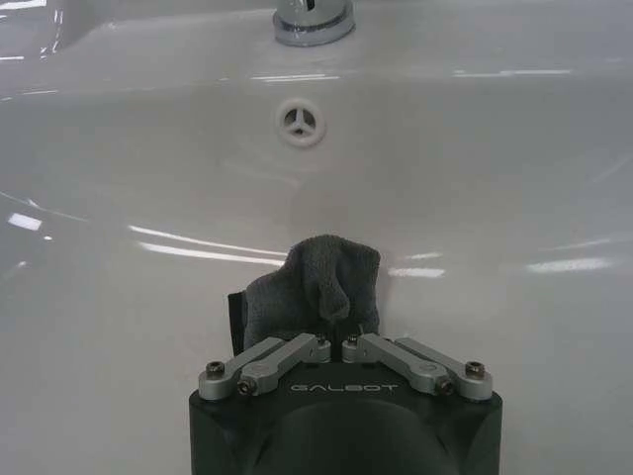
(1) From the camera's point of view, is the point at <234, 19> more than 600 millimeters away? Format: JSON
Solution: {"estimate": false}
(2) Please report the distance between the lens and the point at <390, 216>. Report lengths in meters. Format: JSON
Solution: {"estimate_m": 0.26}
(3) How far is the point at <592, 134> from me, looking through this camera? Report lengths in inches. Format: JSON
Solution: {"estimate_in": 8}
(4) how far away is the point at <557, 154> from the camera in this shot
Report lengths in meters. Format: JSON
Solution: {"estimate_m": 0.22}
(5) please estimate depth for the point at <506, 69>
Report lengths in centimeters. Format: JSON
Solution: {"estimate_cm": 20}
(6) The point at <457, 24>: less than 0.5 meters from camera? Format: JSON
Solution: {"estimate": true}
